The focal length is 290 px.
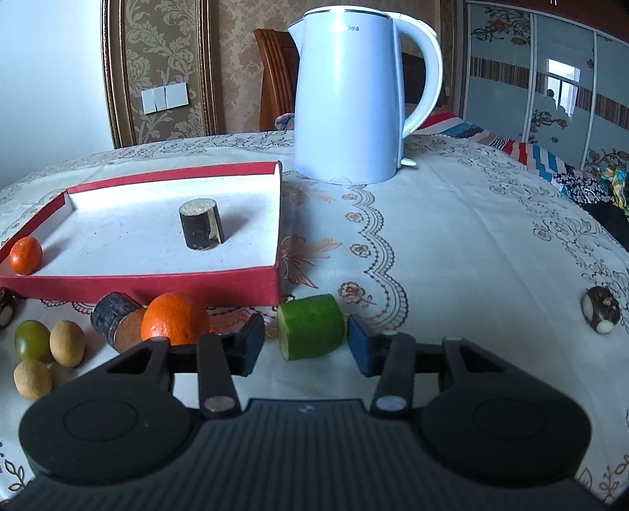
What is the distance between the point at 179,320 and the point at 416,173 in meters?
0.382

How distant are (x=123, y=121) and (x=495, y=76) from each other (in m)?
3.578

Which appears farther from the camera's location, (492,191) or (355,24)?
(492,191)

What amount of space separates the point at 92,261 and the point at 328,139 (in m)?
0.307

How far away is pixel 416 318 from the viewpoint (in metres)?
0.181

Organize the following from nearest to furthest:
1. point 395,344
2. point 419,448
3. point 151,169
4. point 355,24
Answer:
point 419,448, point 395,344, point 355,24, point 151,169

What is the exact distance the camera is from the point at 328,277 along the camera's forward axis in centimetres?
21.6

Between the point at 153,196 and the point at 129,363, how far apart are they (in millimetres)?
313

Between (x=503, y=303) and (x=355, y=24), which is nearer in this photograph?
(x=503, y=303)

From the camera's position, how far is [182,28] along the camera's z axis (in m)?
0.790

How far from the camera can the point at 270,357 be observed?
6.30 inches

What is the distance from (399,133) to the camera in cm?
36.6

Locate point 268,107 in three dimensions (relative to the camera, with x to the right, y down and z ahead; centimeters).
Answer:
(-15.6, -61.2, 117.2)

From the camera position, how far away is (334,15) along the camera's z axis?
27.1cm

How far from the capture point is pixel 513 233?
0.267 m

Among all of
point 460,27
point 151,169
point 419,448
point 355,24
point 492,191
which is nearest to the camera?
point 419,448

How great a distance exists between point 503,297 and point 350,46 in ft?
1.031

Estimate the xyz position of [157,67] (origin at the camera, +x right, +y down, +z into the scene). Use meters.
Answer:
(-0.530, -0.652, 0.811)

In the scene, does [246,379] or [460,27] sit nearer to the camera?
[246,379]

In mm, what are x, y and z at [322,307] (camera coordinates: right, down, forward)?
(10, 31, 153)

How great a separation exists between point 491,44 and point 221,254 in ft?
12.414

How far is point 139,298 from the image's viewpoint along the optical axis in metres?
0.182

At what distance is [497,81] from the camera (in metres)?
2.401
